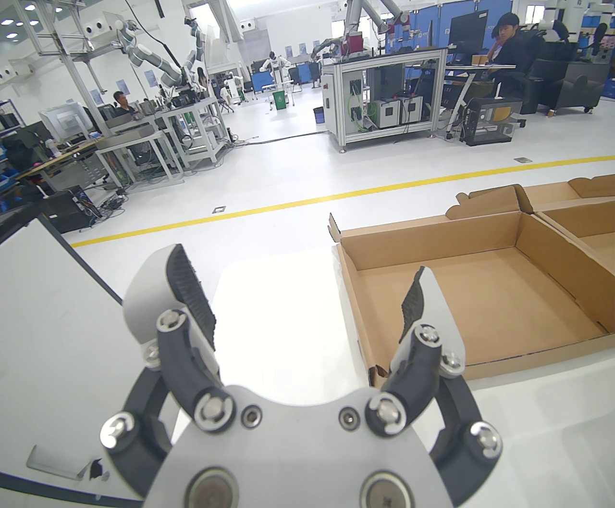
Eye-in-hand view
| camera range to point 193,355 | 0.07 m |
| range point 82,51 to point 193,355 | 5.18 m |
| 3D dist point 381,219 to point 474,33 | 2.29 m |
